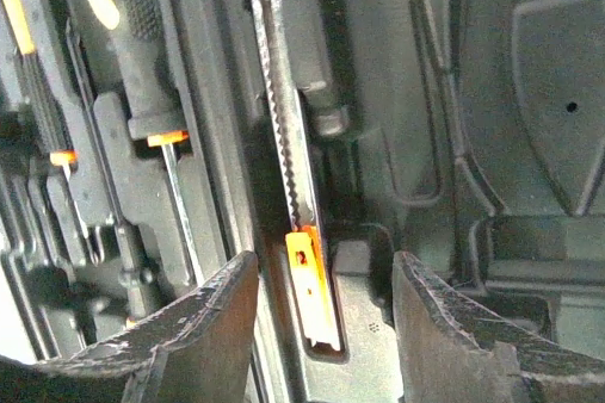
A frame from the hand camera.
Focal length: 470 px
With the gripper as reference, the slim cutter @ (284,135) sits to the left.
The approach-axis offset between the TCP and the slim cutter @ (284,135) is 1.9 centimetres.
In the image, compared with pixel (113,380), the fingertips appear higher.
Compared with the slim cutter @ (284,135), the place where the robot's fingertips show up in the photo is lower.
